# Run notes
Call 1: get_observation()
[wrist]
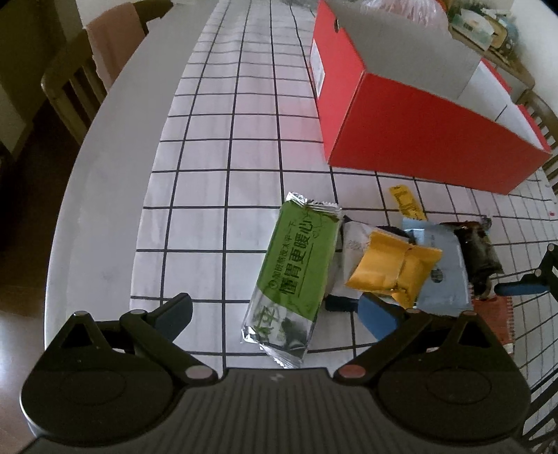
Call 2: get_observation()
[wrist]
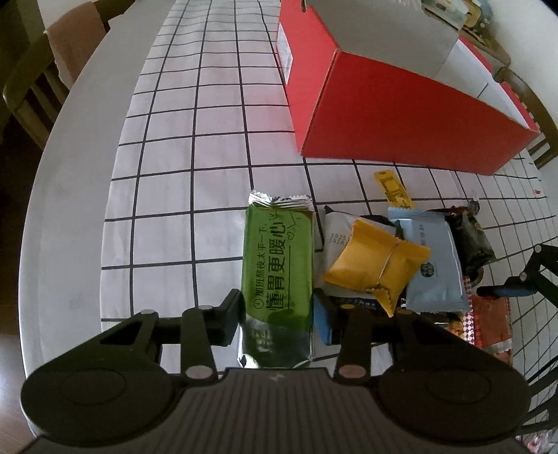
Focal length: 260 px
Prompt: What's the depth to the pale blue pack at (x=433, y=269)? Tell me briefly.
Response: It's roughly 15.5 cm from the lens.

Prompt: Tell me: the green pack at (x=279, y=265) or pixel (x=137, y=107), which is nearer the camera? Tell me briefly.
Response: The green pack at (x=279, y=265) is closer to the camera.

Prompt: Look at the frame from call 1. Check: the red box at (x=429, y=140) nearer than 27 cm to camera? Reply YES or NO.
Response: YES

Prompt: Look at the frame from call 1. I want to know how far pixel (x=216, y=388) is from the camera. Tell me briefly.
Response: 5.3 cm or so.

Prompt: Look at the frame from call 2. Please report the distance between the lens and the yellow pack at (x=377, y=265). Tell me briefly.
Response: 14.6 cm from the camera.

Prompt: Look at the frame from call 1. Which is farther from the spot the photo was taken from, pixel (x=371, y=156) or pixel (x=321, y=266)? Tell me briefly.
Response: The farther one is pixel (x=371, y=156).

